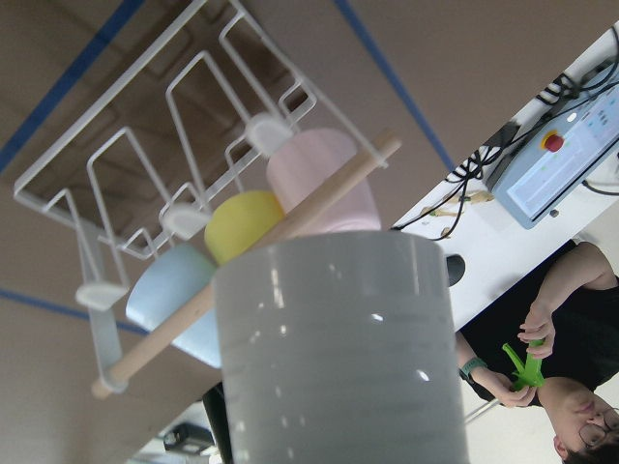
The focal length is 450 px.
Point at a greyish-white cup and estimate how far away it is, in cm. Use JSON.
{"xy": [336, 326], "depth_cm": 10.6}
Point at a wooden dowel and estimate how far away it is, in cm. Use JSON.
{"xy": [362, 163], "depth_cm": 25.0}
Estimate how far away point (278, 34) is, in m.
0.36
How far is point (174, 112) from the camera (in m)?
0.36
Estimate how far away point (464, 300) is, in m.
1.08
